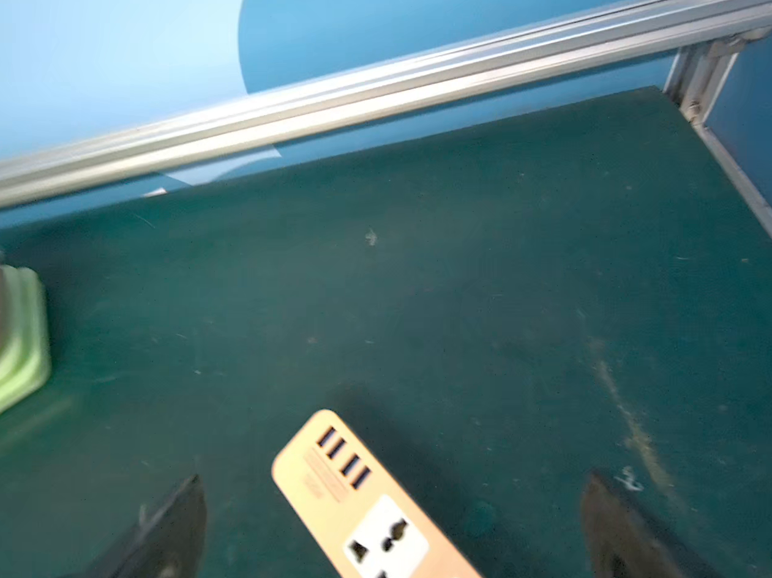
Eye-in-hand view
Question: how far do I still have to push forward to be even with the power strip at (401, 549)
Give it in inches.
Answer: 2.7

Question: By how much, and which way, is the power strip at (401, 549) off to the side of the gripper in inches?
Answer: right: 0.3

